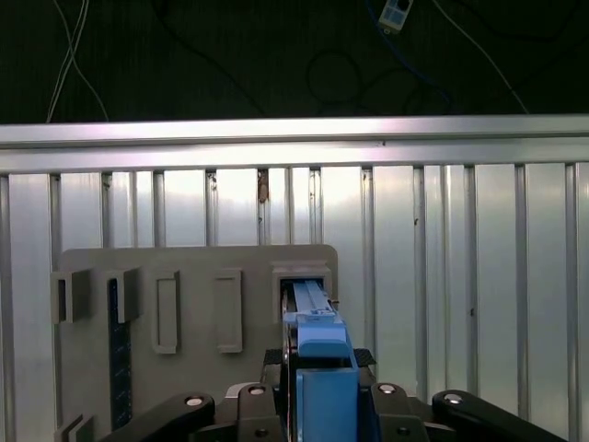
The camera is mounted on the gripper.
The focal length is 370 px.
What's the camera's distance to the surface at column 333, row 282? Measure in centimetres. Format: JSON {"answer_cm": 27}
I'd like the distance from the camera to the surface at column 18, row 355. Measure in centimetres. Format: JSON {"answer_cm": 28}
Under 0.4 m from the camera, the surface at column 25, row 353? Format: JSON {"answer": true}
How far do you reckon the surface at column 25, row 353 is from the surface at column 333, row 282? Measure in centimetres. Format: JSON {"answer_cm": 24}
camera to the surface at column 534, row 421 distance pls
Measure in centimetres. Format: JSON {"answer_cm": 28}
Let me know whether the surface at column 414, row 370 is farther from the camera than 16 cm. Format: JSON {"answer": true}
